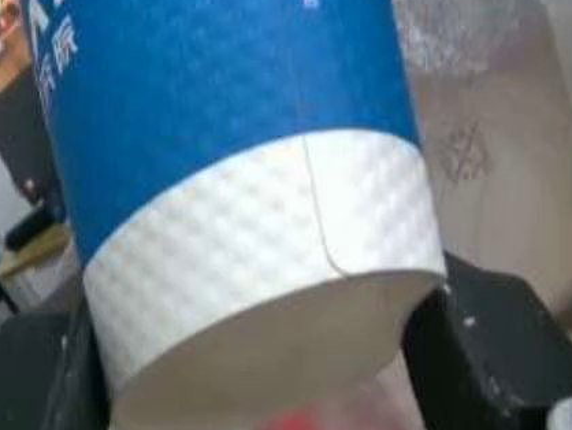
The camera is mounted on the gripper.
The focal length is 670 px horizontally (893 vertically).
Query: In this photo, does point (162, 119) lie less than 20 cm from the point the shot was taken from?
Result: Yes
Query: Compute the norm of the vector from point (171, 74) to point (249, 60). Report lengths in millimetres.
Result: 11
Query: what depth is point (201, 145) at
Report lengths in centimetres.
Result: 10
